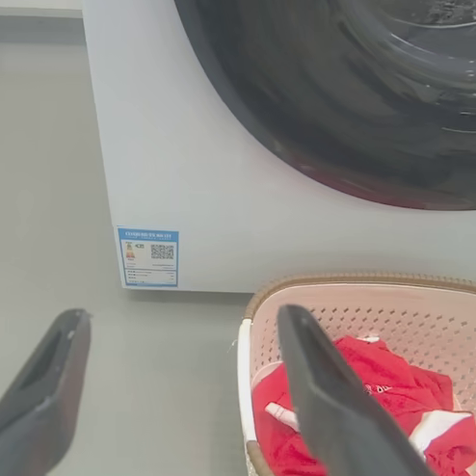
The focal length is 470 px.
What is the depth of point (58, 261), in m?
0.692
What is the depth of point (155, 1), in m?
0.322
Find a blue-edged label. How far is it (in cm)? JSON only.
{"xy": [147, 247], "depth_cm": 54.8}
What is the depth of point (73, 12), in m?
1.003
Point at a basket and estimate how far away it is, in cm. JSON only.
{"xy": [451, 324], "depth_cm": 52.2}
